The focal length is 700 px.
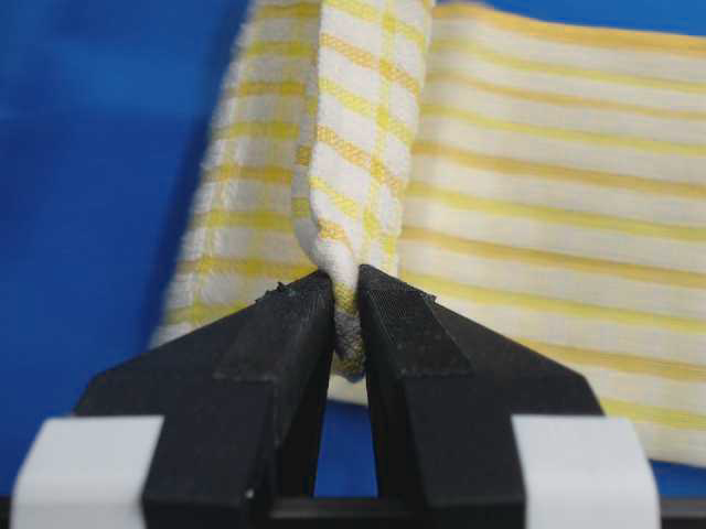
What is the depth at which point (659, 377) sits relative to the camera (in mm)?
191

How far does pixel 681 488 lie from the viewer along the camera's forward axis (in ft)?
0.611

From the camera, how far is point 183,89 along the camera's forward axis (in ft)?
0.791

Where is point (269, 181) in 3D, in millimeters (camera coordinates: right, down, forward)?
(-23, -25, 221)

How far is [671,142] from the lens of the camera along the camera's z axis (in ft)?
0.697

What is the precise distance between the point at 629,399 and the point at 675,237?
0.050m

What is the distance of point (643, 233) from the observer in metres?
0.204

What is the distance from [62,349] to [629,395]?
16.4cm

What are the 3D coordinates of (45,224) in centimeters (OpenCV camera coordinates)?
(-9.6, -1.2, 22.8)

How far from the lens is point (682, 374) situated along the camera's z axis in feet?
0.624

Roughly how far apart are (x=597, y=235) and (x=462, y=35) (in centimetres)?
8.1

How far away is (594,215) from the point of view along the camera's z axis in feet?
0.678

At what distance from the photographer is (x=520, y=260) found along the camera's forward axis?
20.4cm

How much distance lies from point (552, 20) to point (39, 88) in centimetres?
17.8

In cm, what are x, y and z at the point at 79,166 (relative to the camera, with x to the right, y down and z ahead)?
(-8.7, -3.1, 23.4)

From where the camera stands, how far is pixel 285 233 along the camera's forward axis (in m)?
0.215

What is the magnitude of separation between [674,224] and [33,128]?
8.20 inches
